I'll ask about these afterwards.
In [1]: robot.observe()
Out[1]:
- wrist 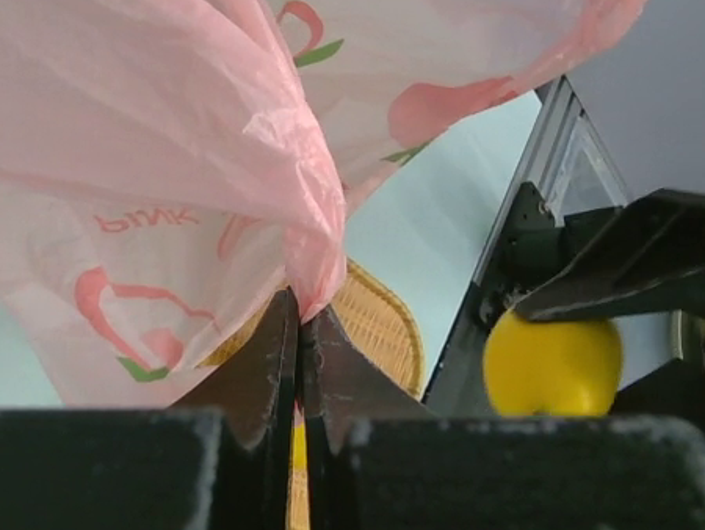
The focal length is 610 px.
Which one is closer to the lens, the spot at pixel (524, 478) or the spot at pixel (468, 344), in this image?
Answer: the spot at pixel (524, 478)
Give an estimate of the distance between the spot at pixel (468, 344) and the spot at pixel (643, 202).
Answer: approx. 34.0 cm
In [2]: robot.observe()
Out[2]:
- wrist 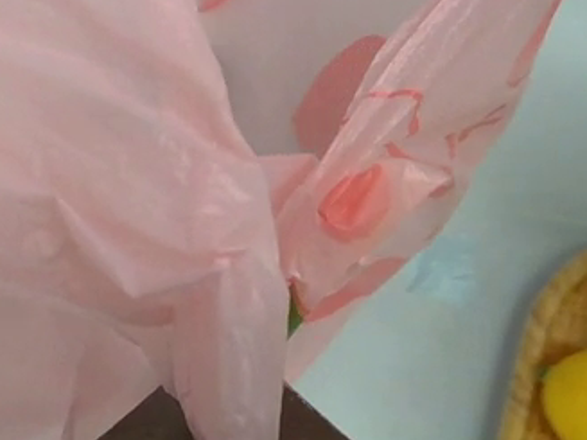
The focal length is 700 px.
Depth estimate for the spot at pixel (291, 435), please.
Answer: approx. 8.8 cm
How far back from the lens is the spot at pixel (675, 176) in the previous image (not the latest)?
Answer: approx. 88.4 cm
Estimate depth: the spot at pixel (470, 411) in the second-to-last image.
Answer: approx. 58.6 cm
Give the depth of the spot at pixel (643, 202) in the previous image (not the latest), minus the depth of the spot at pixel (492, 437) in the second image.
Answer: -5.3 cm
